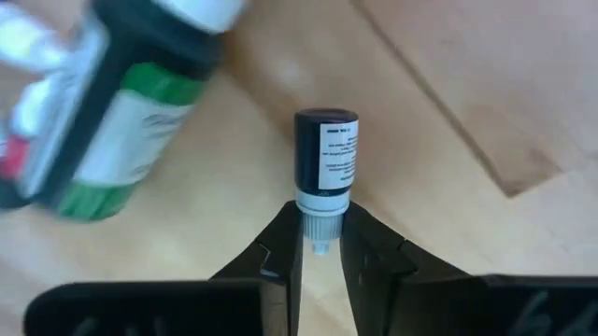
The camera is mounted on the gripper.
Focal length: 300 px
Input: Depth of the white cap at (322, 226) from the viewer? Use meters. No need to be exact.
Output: 0.09 m
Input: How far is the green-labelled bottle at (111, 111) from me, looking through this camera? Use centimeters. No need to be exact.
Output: 8 cm
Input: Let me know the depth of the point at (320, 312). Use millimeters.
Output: 141 mm
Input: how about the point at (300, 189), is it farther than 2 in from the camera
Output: Yes
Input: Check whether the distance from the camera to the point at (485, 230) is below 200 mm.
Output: Yes
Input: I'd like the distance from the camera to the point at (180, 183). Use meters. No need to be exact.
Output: 0.13 m
